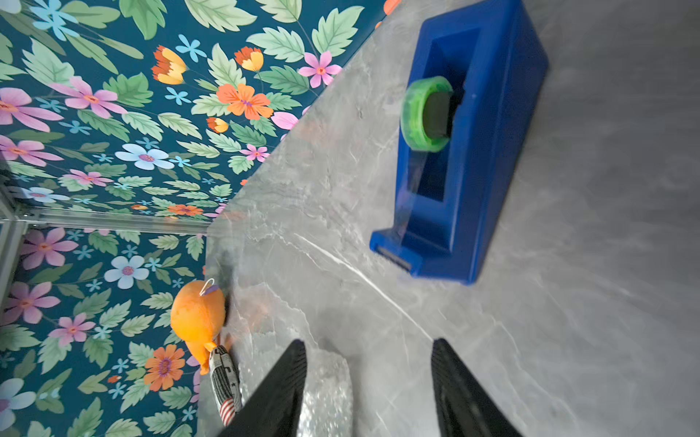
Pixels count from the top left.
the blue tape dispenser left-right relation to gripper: Right.
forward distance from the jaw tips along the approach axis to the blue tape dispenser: 7.0 cm.
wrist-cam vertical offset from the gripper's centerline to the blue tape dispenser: Up: 5.7 cm.
